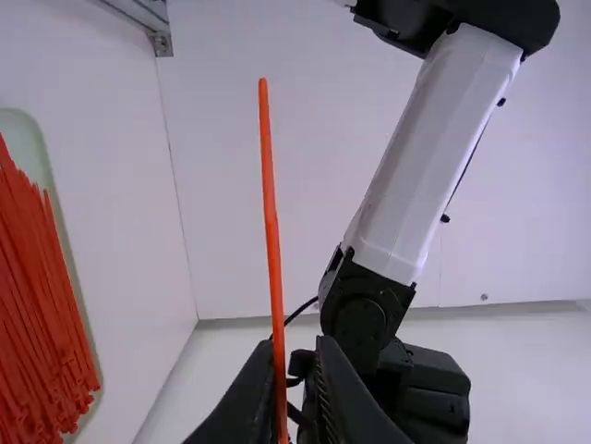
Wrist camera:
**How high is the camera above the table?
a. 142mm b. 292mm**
b

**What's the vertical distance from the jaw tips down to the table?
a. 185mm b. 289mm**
b

